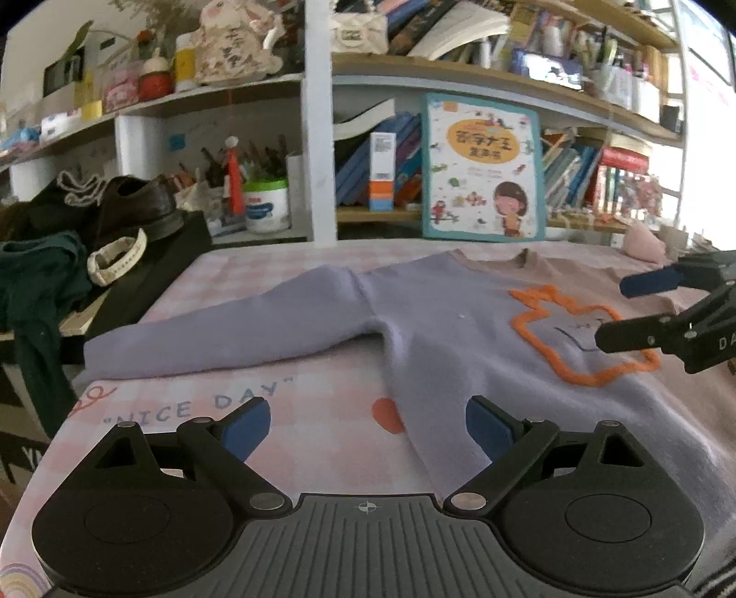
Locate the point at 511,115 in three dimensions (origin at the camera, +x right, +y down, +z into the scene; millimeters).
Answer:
(279, -394, 546)

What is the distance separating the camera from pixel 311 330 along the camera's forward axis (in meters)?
0.298

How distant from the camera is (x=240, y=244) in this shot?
609 millimetres

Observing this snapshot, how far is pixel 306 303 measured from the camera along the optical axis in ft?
1.108

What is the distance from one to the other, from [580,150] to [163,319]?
884 millimetres

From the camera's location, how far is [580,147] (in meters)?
0.639

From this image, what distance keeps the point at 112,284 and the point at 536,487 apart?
48.1 cm

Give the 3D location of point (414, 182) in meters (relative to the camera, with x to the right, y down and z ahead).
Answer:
(0.088, -0.262, 0.629)

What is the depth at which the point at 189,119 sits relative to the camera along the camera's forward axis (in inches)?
26.80

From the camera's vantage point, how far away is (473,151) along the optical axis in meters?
0.558

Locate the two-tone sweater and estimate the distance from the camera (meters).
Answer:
(442,331), 0.287 meters

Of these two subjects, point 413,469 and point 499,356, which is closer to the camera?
point 413,469

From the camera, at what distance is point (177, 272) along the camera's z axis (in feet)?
1.415

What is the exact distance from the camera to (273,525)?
0.052 meters

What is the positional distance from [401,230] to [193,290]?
1.274 feet

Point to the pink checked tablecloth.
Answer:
[295,368]

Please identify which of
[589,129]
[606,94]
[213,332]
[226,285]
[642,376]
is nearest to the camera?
[642,376]

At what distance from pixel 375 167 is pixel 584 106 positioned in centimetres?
51.6

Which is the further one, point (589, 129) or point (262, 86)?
point (589, 129)
